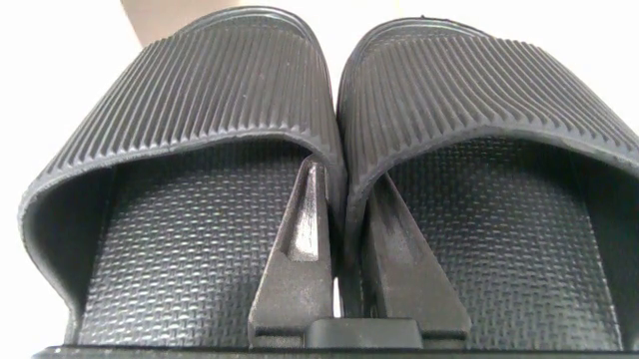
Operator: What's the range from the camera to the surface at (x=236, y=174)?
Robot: About 5.4 inches.
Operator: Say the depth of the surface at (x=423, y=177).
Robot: About 5.2 inches.
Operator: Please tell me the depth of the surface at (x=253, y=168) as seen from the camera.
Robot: About 5.3 inches.
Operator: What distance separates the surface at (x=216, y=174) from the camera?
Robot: About 5.4 inches.
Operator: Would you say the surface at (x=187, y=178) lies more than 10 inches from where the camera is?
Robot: No.
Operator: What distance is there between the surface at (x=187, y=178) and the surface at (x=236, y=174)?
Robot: About 0.8 inches.
